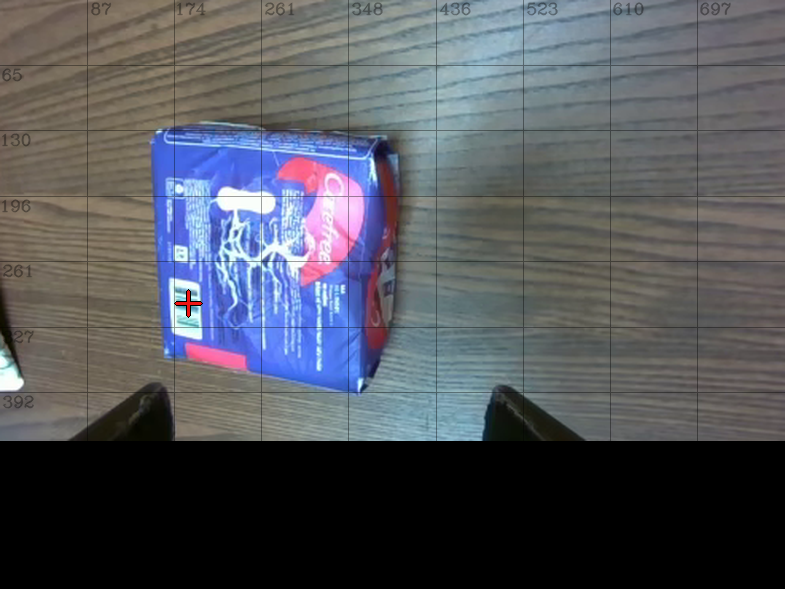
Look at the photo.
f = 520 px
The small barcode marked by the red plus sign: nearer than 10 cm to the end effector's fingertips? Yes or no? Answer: No
